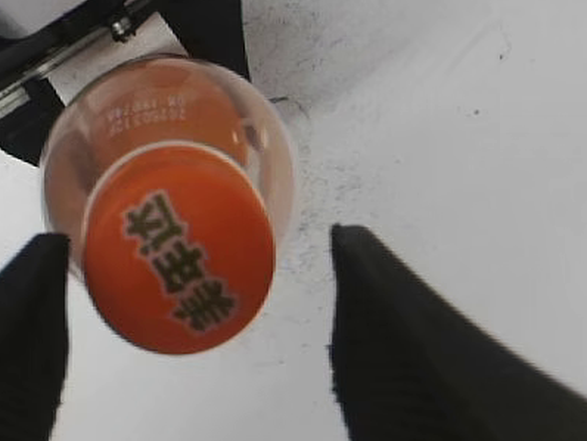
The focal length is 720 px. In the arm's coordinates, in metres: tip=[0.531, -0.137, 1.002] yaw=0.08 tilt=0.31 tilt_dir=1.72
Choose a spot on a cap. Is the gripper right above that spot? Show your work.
Cap: pixel (177, 258)
Where the gripper would land: (202, 290)
Error right in the picture ≈ -0.003 m
Error up in the picture ≈ 0.009 m
Picture right, in the arm's axes = (cos(yaw), sin(yaw)) = (cos(0.08), sin(0.08)) = (0.997, 0.080)
Picture up, in the arm's axes = (-sin(yaw), cos(yaw)) = (-0.080, 0.997)
Move = error right × picture right + error up × picture up = -0.003 × (0.997, 0.080) + 0.009 × (-0.080, 0.997) = (-0.004, 0.009) m
Goal = tip + move = (0.531, -0.137) + (-0.004, 0.009) = (0.527, -0.128) m
Distance to move = √((-0.004)² + 0.009²) = 0.010 m
Lined up (within 0.02 m)? 0.010 < 0.02, so yes
